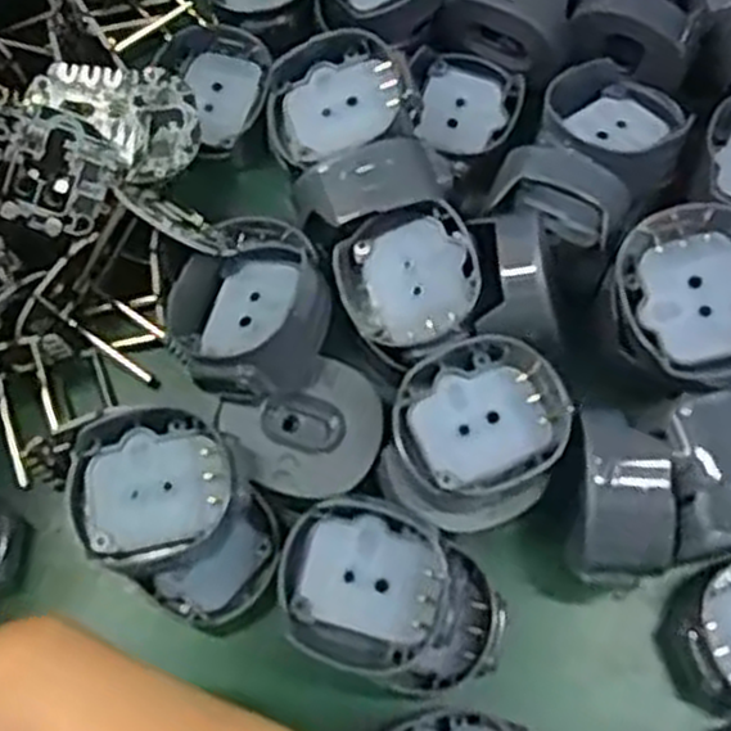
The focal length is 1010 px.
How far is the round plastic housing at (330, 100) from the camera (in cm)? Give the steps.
Endpoints: (267, 100), (411, 100)
Physical span: about 2.8 cm
Span in pixels = 411 - 267 = 144 px
Distance = focal length * physical span / span in pixels = 1010 * 2.8 / 144 = 19.6 cm
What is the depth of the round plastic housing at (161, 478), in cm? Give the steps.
Endpoints: (67, 488), (235, 488)
Physical span: about 2.8 cm
Span in pixels = 235 - 67 = 168 px
Distance = focal length * physical span / span in pixels = 1010 * 2.8 / 168 = 16.8 cm
